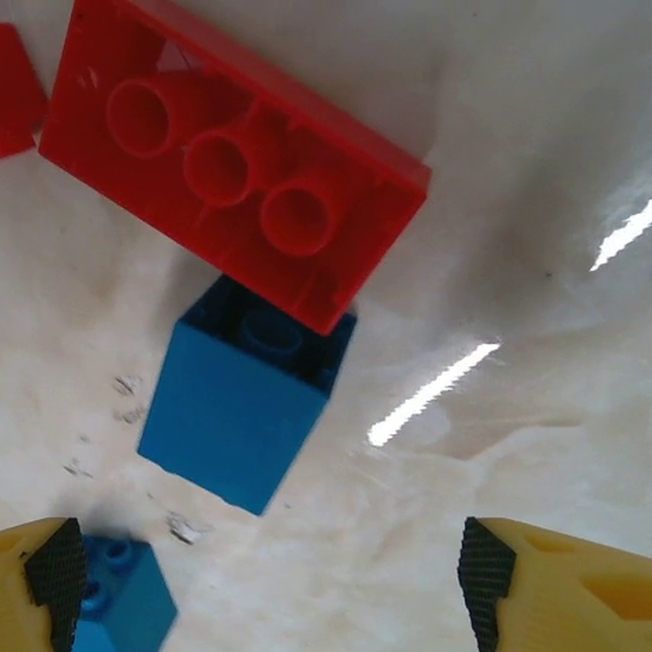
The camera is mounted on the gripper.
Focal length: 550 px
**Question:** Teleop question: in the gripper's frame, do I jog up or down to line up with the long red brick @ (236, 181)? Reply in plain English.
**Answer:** In the gripper's own frame, pointing straight at the long red brick @ (236, 181) requires the gripper to move up.

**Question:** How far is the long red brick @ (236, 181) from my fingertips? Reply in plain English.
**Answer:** The separation between the fingertips and the long red brick @ (236, 181) measures 0.063 m.

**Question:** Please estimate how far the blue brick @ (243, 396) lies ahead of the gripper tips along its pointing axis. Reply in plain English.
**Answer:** The forward distance from the fingertips along the tool axis to the blue brick @ (243, 396) is 0.019 m.

